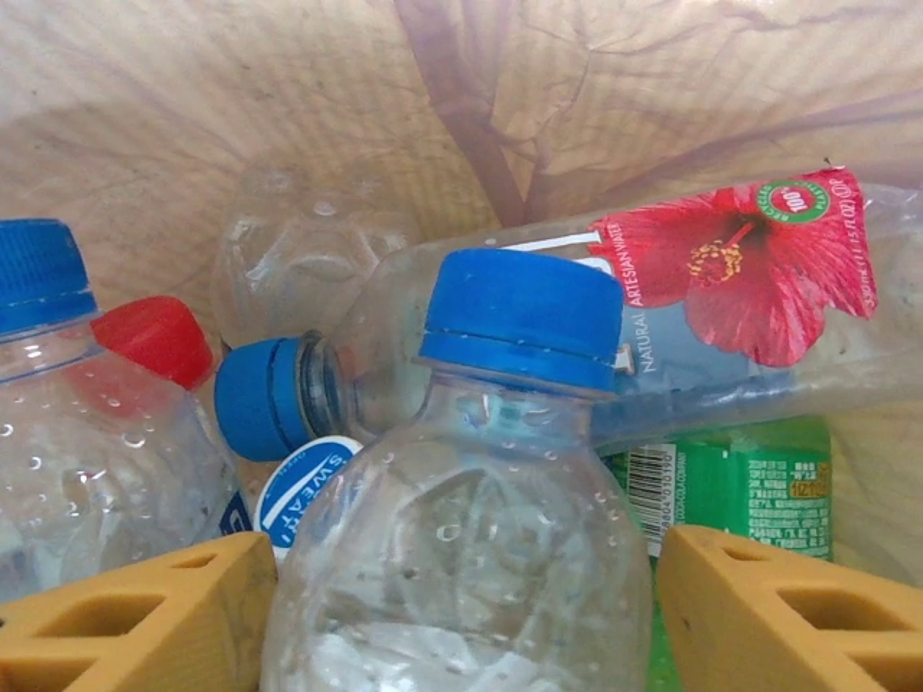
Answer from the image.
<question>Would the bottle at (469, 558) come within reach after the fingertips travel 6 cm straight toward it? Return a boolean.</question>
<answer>true</answer>
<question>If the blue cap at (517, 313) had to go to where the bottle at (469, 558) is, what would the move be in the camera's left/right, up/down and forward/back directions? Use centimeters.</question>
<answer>left 0.7 / down 3.1 / back 1.0</answer>
